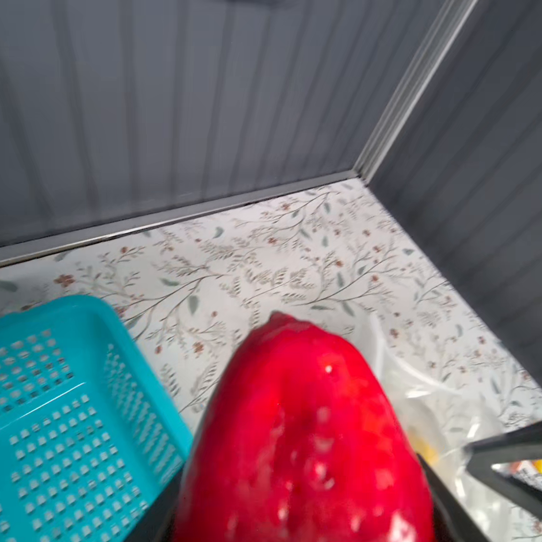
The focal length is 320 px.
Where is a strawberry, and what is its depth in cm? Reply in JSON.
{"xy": [305, 494], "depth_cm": 6.1}
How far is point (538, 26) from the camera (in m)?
0.500
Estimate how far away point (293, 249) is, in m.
0.570
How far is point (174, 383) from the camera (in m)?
0.387
